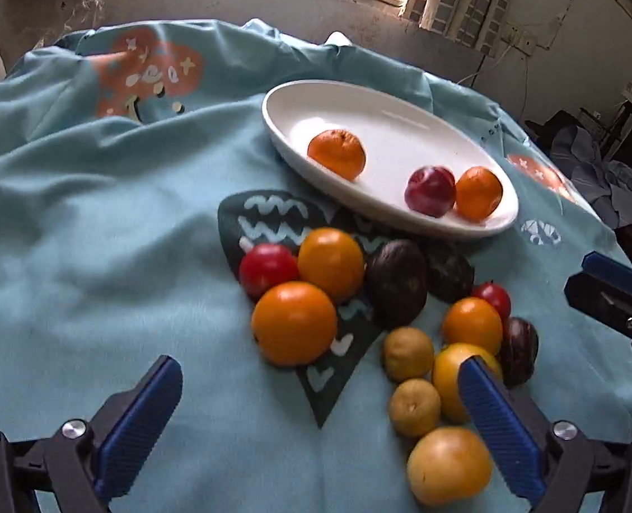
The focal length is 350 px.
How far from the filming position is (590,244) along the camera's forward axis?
33.2cm

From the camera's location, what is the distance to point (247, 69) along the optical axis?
349 millimetres

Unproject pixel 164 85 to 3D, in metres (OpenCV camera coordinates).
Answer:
(-0.141, -0.160, 0.271)

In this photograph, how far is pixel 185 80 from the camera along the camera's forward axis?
0.302 m

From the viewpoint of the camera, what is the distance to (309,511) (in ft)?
0.365

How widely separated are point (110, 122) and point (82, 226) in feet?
0.311

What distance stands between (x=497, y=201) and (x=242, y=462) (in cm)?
26.2

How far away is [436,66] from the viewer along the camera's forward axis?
103.7cm

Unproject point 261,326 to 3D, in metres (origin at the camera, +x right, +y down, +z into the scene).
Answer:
(-0.023, 0.030, 0.144)

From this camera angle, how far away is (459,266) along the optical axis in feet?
0.696

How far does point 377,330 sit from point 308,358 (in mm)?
54

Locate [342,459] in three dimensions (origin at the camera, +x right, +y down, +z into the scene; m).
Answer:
(0.011, 0.089, 0.131)

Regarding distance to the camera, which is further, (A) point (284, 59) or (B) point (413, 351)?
(A) point (284, 59)

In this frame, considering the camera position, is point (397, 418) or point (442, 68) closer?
point (397, 418)

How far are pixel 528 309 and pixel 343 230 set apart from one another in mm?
154

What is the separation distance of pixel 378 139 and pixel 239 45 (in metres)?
0.200

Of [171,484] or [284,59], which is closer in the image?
[171,484]

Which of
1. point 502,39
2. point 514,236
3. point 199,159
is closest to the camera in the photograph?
point 199,159

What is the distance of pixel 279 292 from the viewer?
0.150 metres

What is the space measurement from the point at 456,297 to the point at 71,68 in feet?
1.215

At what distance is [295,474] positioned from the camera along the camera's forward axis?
4.80 inches

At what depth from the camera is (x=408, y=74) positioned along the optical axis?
43.1cm

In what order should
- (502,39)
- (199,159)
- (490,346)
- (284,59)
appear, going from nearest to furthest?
(490,346)
(199,159)
(284,59)
(502,39)
